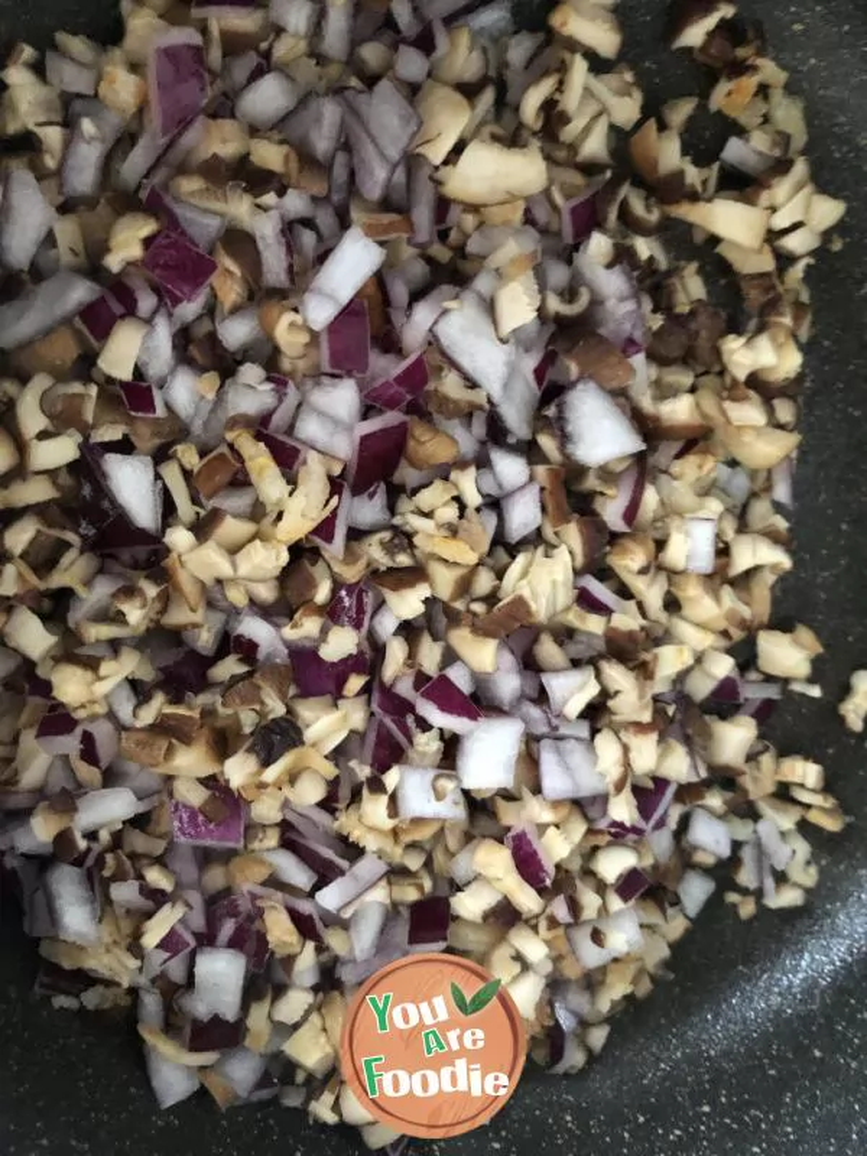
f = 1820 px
the pale mushroom piece at <494, 174> width (real) - 1 cm.
the pale mushroom piece at <494, 174> len - 2 cm.
width (the diced red onion at <177, 80>) - 1 cm.
3D distance between the diced red onion at <177, 80> and the pale mushroom piece at <494, 174> - 5 cm.
